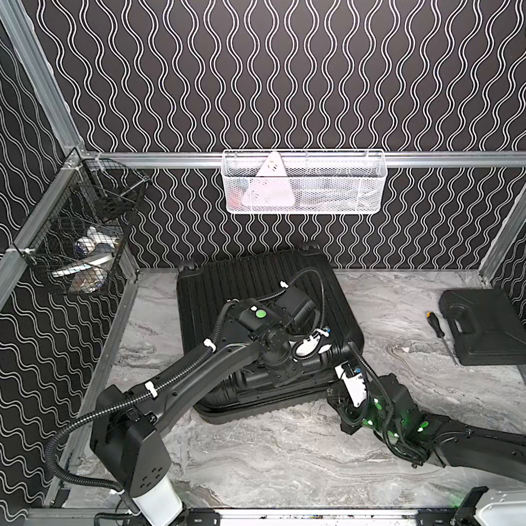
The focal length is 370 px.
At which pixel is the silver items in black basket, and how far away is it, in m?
(93, 252), 0.873 m
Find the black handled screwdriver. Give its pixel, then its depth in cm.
(434, 320), 107.7 cm
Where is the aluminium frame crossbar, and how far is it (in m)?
(90, 158), 0.928 m
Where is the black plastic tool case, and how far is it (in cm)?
(485, 326), 102.0 cm
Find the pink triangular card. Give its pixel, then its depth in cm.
(271, 187), 88.5 cm
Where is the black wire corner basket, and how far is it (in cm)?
(75, 244), 85.6 cm
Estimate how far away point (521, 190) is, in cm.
103.5
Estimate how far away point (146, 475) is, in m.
0.46
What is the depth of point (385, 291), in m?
1.18
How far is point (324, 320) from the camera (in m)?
0.71
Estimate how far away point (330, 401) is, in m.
0.84
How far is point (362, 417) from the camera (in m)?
0.74
